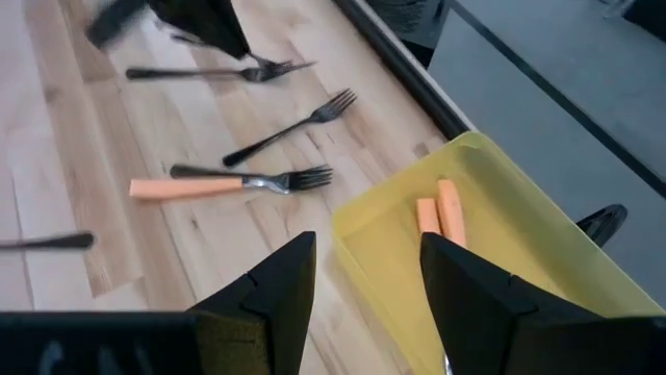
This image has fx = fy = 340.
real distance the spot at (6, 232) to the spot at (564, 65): 223.9 cm.
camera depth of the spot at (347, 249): 32.3 cm.
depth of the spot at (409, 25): 93.0 cm.
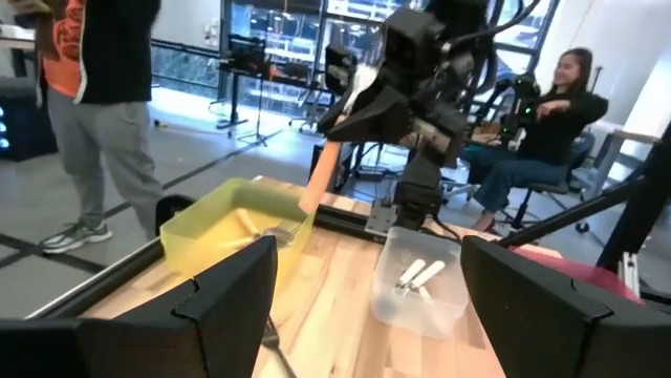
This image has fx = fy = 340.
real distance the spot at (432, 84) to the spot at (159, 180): 281.6 cm.
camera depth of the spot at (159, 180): 270.7 cm.
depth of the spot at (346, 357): 40.9 cm.
